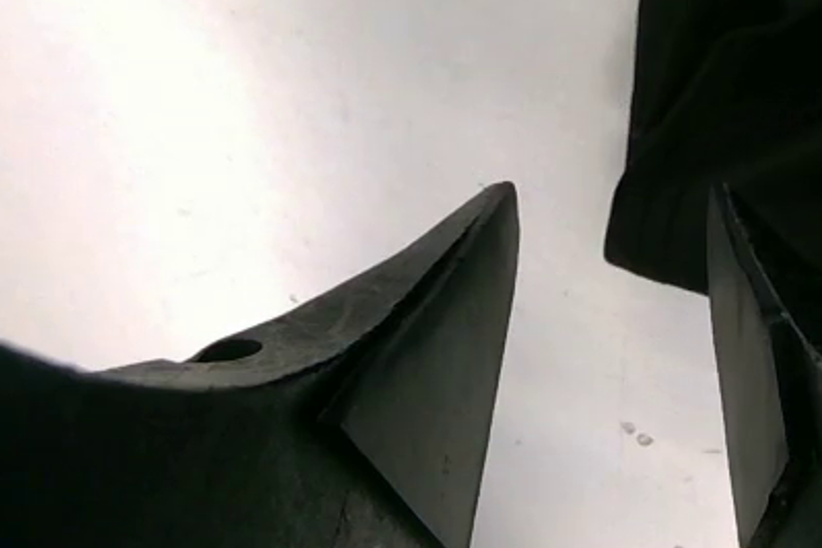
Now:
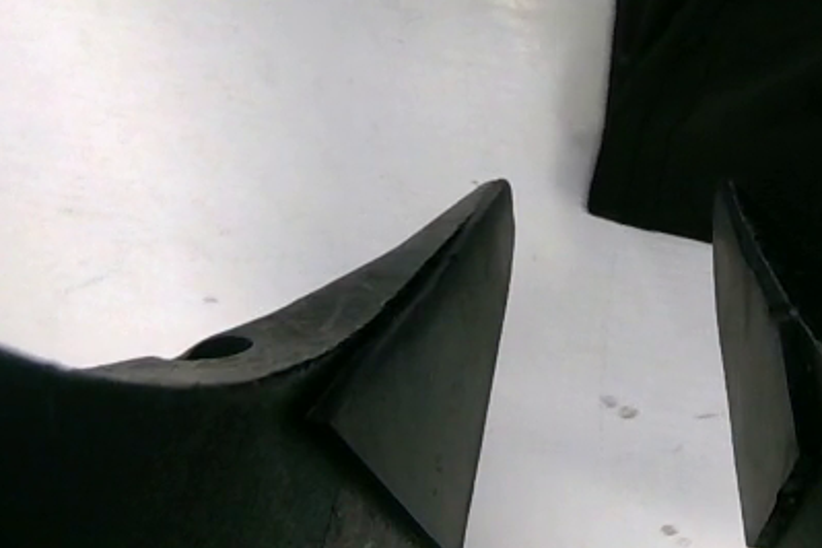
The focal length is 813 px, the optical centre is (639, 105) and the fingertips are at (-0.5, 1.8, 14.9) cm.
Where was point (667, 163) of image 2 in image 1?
[674, 225]
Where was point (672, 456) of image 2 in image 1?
[684, 484]
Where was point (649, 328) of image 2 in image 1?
[662, 367]
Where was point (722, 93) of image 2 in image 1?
[720, 169]
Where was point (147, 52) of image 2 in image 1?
[247, 85]
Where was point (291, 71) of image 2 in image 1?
[362, 111]
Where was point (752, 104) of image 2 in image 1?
[748, 181]
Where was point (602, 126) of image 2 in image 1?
[616, 186]
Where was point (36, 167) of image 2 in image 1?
[157, 173]
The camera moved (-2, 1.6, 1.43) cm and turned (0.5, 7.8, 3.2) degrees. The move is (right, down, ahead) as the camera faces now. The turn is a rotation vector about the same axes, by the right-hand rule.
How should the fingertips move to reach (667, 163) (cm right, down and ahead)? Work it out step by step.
In image 1: (674, 225)
Lens distortion: small
Corrected for the turn = (674, 225) rotated by (-0.5, -7.8, -3.2) degrees = (570, 234)
Shift in x = 570 - 667 = -97 px
Pixels from centre = 570 - 639 = -69 px
Depth = (focal length * move right - pixels from centre * move ahead) / shift = (813 * (-2) - (-69) * 1.43) / (-97) = (-1626 - (-98.67)) / (-97) = -1527.33 / (-97) = 15.7 cm
Right of the camera = (x - centre x) * depth / focal length = (667 - 639) * 15.7 / 813 = 0.5 cm
Down from the camera = (y - centre y) * depth / focal length = (163 - 105) * 15.7 / 813 = 1.1 cm
From the fingertips = (right, down, depth) - fingertips = (0.5, 1.1, 15.7) - (-0.5, 1.8, 14.9) = (1.0, -0.7, 0.8) cm
Between the fingers? maybe
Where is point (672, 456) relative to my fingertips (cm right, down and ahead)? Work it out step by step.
In image 1: (684, 484)
Lens distortion: small
Corrected for the turn = (684, 484) rotated by (-0.5, -7.8, -3.2) degrees = (595, 493)
Shift in x = 595 - 672 = -77 px
Pixels from centre = 595 - 639 = -44 px
Depth = (focal length * move right - pixels from centre * move ahead) / shift = (813 * (-2) - (-44) * 1.43) / (-77) = (-1626 - (-62.92)) / (-77) = -1563.08 / (-77) = 20.3 cm
Right of the camera = (x - centre x) * depth / focal length = (672 - 639) * 20.3 / 813 = 0.8 cm
Down from the camera = (y - centre y) * depth / focal length = (456 - 105) * 20.3 / 813 = 8.8 cm
From the fingertips = (right, down, depth) - fingertips = (0.8, 8.8, 20.3) - (-0.5, 1.8, 14.9) = (1.3, 7.0, 5.4) cm
Between the fingers? no
